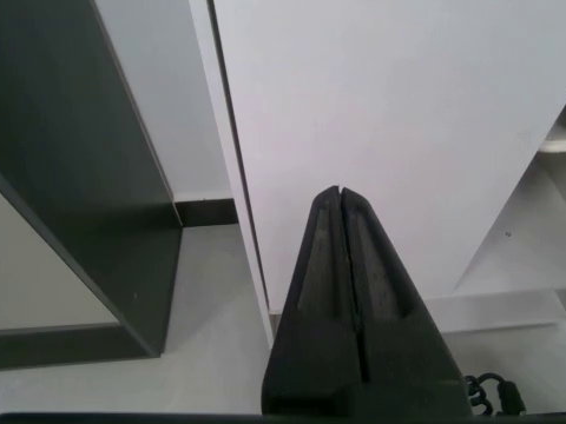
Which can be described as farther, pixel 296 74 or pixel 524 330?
pixel 524 330

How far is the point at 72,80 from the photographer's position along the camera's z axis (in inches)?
16.44

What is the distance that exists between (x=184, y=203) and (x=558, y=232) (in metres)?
0.624

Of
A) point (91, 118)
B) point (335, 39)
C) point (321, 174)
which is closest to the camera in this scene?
point (335, 39)

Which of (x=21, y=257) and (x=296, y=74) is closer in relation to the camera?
(x=296, y=74)

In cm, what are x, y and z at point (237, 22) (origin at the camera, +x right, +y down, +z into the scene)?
(-2.6, -10.8, 22.5)

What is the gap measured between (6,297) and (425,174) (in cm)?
46.1

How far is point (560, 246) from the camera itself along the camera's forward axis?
53.0cm

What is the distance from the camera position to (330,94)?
26.2cm

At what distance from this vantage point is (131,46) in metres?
0.516

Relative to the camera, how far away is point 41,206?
353 millimetres

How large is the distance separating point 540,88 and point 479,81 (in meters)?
0.049

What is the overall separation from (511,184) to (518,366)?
38.5cm

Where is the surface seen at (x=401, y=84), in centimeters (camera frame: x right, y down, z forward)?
(8.0, -8.7, 25.8)

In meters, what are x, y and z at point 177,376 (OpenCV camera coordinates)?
(-0.160, 0.251, 0.595)

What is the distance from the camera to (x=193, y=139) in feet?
2.074

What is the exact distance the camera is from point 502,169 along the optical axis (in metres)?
0.326

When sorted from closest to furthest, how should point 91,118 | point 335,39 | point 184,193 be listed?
point 335,39 → point 91,118 → point 184,193

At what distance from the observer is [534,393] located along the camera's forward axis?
0.550m

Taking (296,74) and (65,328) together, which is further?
(65,328)

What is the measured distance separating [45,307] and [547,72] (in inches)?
21.62

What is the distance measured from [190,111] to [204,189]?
167mm

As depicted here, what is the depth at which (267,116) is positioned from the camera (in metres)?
0.274
